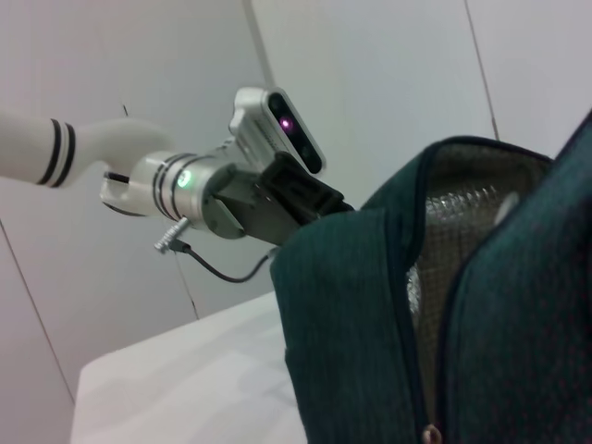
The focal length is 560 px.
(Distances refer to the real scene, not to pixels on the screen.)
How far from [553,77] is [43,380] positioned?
146.4 centimetres

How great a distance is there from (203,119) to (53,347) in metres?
0.738

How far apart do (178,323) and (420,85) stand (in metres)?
1.025

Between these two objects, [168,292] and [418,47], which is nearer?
[418,47]

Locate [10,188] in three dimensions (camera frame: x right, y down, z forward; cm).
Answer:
(-73.6, -9.1, 142.9)

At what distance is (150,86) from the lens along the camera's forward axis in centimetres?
142.6

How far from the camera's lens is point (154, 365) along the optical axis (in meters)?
0.684

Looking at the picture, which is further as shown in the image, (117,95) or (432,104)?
(117,95)

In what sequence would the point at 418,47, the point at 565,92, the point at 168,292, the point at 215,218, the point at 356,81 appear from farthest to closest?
the point at 168,292, the point at 356,81, the point at 418,47, the point at 565,92, the point at 215,218

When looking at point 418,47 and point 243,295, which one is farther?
point 243,295

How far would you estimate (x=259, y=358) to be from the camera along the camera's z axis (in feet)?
2.050

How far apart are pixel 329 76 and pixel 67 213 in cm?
79.7

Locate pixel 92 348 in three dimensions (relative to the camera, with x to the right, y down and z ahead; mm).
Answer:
(-575, 341, 1553)

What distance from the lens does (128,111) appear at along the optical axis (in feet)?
4.688

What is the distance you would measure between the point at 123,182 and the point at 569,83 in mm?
485

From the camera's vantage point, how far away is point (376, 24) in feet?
2.966

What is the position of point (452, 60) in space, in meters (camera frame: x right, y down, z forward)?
(0.207, -0.225, 0.773)

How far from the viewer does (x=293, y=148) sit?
16.35 inches

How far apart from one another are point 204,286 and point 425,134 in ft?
2.926

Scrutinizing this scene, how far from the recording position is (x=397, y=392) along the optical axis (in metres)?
0.218

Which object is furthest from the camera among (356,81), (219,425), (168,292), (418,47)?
(168,292)

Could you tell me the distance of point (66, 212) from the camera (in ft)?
4.806

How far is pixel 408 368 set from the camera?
21.7 cm
